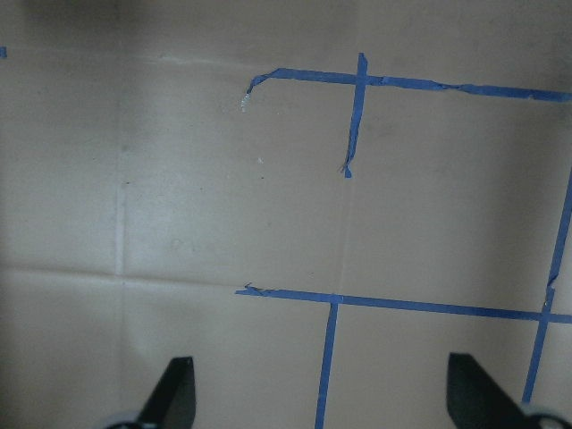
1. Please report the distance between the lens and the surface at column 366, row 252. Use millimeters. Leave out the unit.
464
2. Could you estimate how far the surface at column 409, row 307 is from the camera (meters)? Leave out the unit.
0.474
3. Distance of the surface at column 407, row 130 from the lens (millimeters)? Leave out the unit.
439
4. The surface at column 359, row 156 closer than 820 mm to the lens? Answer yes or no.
yes
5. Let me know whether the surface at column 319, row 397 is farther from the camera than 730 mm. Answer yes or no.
no
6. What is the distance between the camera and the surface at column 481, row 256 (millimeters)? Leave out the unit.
461
